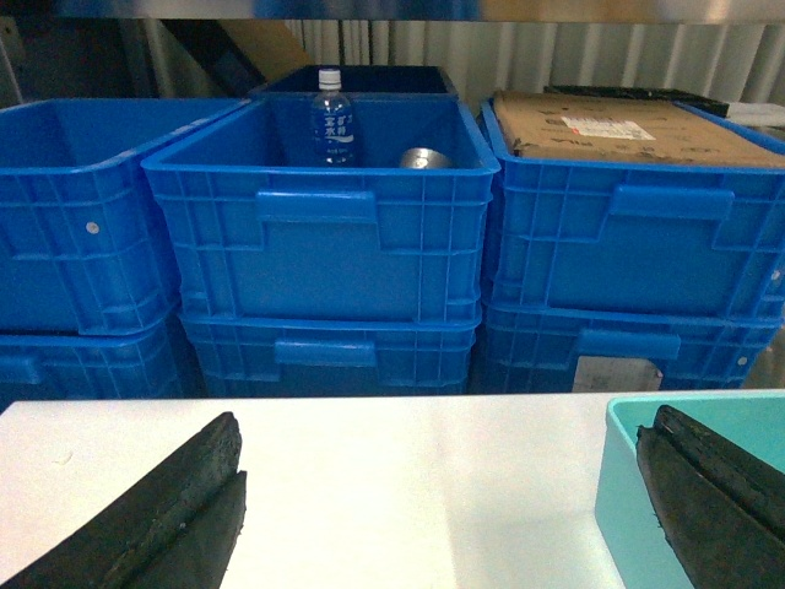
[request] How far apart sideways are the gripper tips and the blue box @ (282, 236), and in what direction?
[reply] 4.6 in to the left.
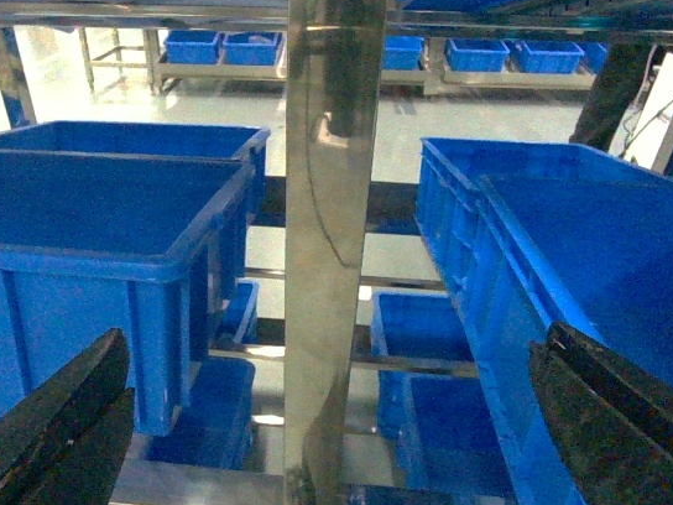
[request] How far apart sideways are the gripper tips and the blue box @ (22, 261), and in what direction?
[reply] 8.1 in to the left.
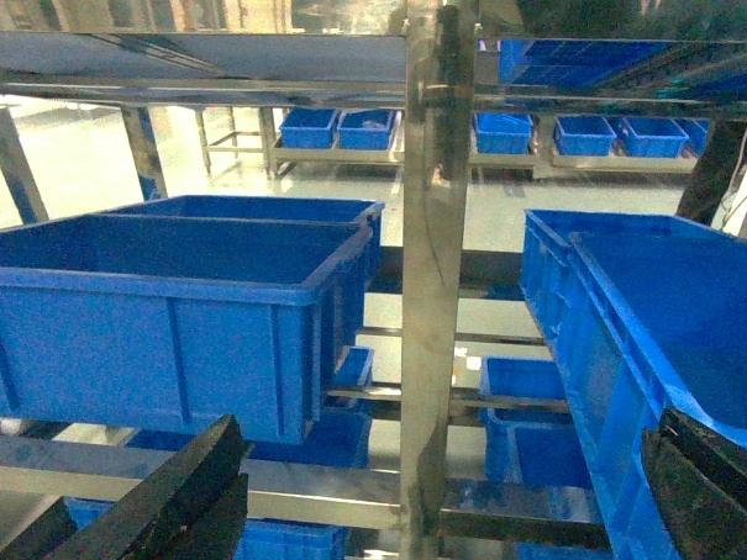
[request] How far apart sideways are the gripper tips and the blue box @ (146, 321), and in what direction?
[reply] 9.9 in to the left.
